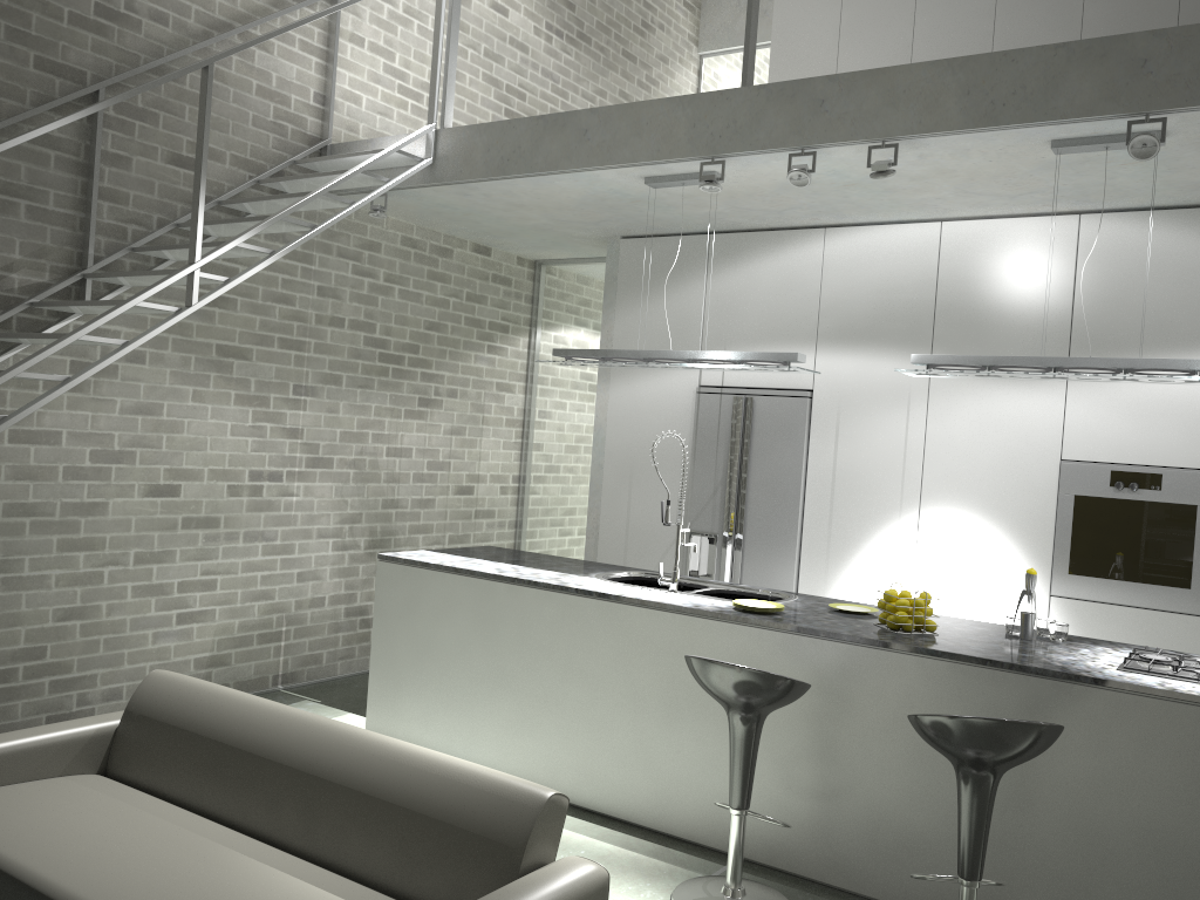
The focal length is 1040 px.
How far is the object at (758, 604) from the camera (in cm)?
438.3
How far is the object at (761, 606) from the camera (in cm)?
438.3
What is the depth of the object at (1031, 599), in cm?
416.4
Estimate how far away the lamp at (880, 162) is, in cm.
439.7
